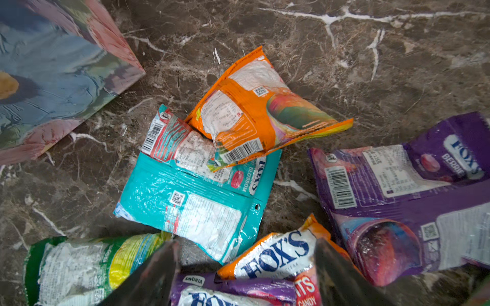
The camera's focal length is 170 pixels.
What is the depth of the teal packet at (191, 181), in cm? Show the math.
Real size ≈ 14.6 cm
Edge pixels: (137, 159), (263, 212)
Apparent size = sqrt((263 - 137)^2 + (212 - 159)^2) = 137 px
Depth = focal length * real size / apparent size = 170 * 14.6 / 137 = 18.1 cm
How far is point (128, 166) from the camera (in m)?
0.233
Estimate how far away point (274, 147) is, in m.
0.147
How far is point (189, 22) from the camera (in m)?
0.267
